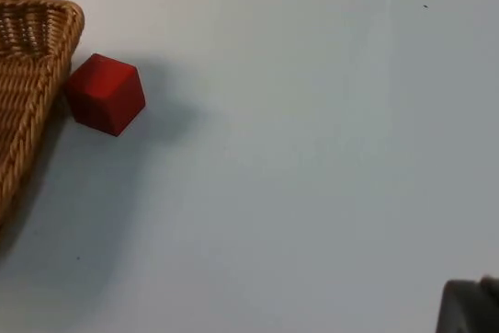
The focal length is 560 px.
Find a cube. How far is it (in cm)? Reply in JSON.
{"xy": [103, 91], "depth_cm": 50.5}
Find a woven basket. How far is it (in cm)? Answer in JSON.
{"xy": [25, 36], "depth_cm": 58.5}
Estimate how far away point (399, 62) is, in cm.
59.4
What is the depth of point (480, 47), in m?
0.61
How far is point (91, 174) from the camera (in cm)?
50.2
